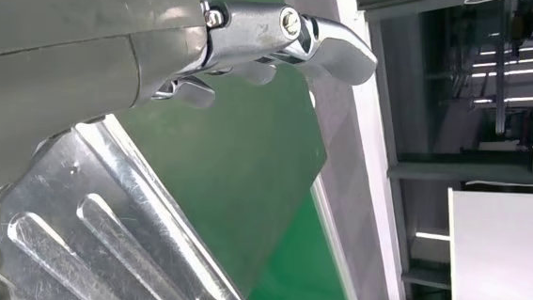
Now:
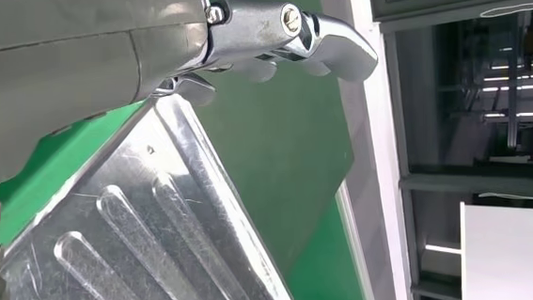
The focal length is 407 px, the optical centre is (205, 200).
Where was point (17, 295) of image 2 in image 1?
out of view
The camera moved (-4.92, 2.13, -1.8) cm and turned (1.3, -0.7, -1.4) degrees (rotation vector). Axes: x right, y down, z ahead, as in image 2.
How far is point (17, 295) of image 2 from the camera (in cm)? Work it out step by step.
In image 1: out of view, so can't triangulate
Estimated depth ≈ 23.8 cm
